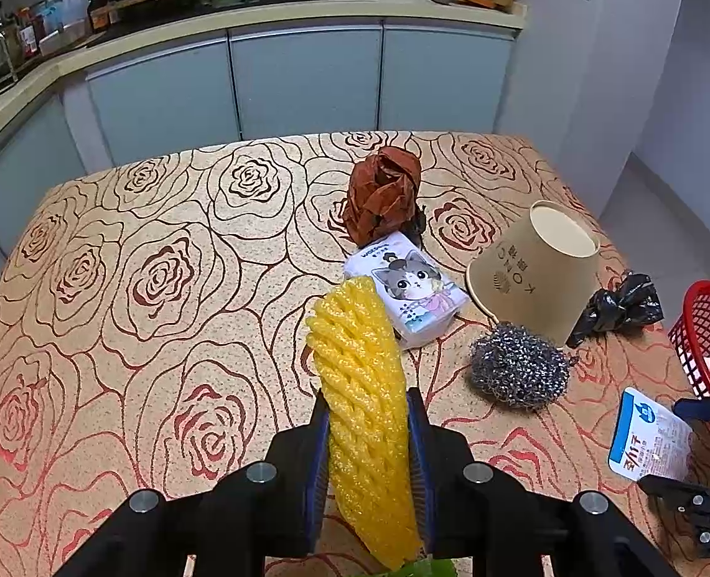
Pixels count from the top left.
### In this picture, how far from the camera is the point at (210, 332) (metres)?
Around 0.252 m

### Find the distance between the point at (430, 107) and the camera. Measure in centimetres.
Around 96.4 cm

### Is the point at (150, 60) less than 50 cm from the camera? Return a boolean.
False

